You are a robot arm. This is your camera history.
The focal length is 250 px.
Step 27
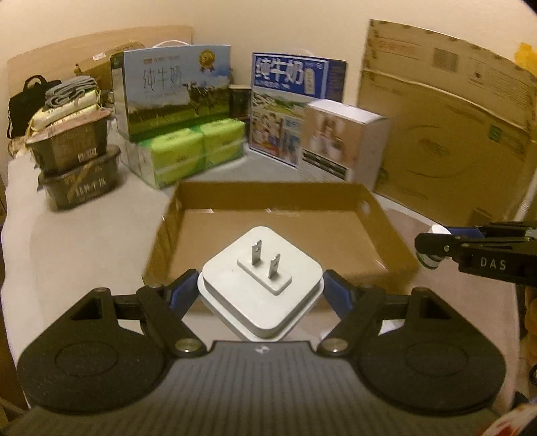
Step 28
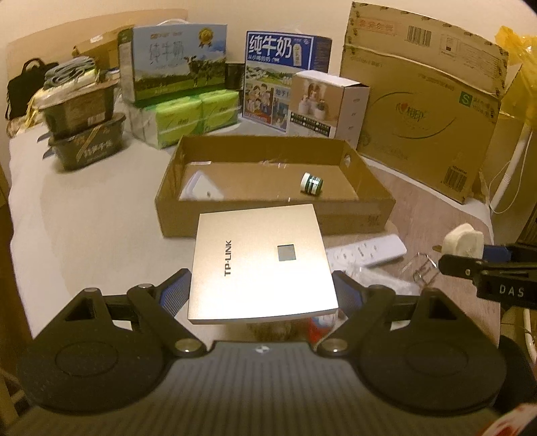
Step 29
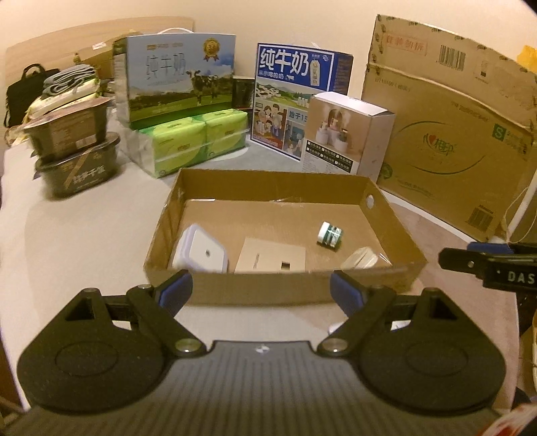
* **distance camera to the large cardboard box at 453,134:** 37.1 centimeters
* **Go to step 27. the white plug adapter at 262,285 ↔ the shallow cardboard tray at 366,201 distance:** 35.7 centimeters
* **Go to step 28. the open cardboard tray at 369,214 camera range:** 34.4 centimeters
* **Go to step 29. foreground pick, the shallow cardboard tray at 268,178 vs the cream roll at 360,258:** the cream roll
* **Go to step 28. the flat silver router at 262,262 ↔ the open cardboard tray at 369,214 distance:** 25.2 centimeters
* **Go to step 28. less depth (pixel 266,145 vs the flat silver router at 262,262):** the flat silver router at 262,262
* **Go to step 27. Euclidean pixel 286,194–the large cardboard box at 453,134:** 36.0 centimeters
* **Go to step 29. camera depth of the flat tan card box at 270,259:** 32.9 centimeters
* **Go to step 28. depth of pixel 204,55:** 55.5 centimeters
